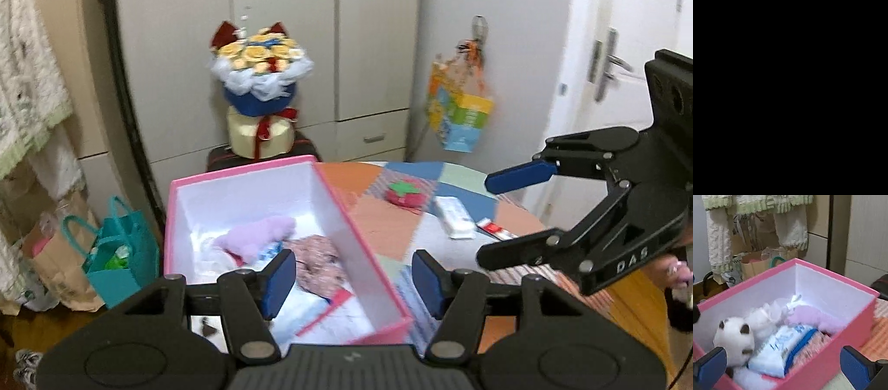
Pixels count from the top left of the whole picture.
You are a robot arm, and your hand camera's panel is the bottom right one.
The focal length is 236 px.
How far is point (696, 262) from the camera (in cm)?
167.9
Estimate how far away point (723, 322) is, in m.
0.398
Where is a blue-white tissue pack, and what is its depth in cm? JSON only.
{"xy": [780, 349], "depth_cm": 38.8}
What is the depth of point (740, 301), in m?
0.442
